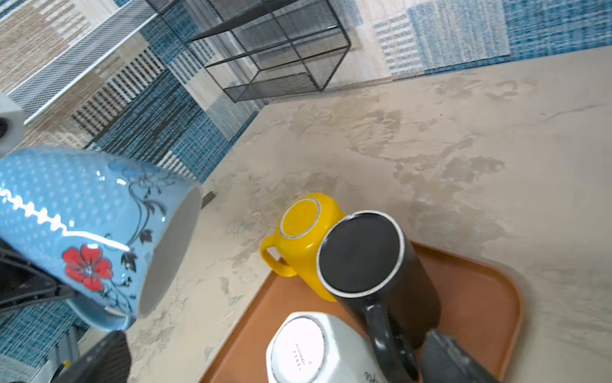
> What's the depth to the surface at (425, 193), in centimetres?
Its depth is about 40.0 cm.
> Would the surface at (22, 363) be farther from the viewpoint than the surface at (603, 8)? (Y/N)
Y
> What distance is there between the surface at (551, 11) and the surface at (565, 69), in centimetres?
Straight line: 8.2 cm.
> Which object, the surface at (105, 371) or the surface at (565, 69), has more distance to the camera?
The surface at (565, 69) is further away.
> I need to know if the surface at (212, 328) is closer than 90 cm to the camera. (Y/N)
Y
